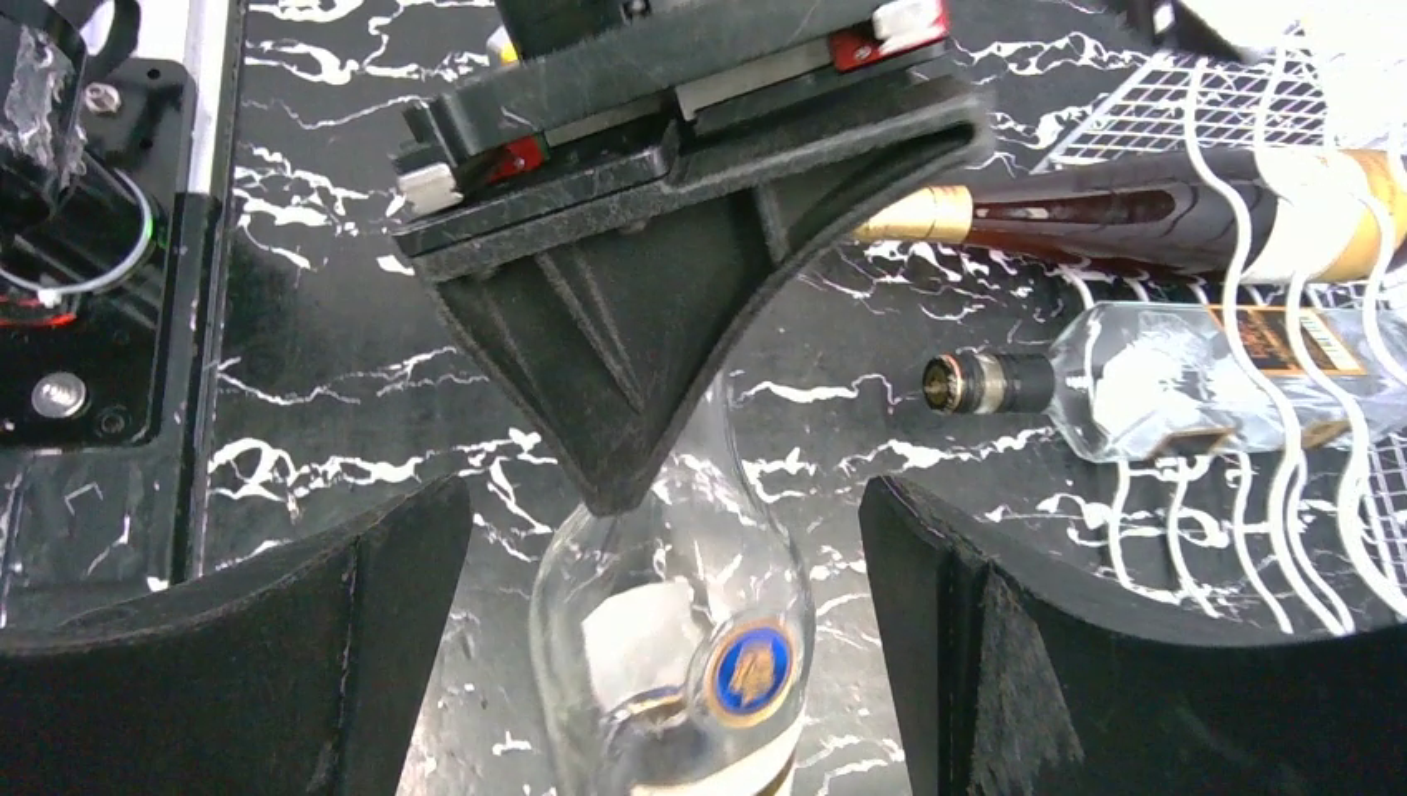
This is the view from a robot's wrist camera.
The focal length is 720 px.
To get the wine rack @ (1316,98) over to the black cap @ (974,382), would it have to go right or left in the image?
[A] left
[B] right
-> A
Destination is the wine rack @ (1316,98). Moving the black cap @ (974,382) there: closer to the camera or farther from the camera?
[A] closer
[B] farther
-> B
In image coordinates, must the wine rack @ (1316,98) move up or down to reach the wine bottle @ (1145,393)?
[A] up
[B] down
-> B
Looking through the camera, how would the wine bottle @ (1145,393) have to move, left/right, up/down and forward/back, to end up at the black cap @ (974,382)?
[A] right by 90 mm, then up by 5 mm, then back by 17 mm
[B] left by 90 mm, then up by 5 mm, then back by 17 mm
-> B
